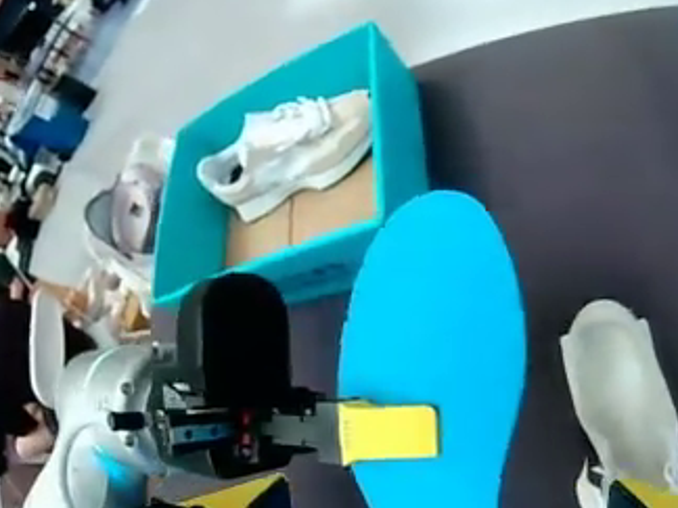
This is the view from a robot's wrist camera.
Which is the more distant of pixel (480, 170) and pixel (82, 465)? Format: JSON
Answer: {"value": "pixel (480, 170)"}
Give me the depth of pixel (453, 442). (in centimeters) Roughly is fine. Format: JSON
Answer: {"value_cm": 16}
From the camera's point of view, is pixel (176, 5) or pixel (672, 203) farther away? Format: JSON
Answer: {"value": "pixel (176, 5)"}
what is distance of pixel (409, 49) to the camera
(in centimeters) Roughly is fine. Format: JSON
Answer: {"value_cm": 130}
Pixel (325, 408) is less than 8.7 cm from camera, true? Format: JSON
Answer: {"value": false}
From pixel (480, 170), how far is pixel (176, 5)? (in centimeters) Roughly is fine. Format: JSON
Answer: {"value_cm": 403}
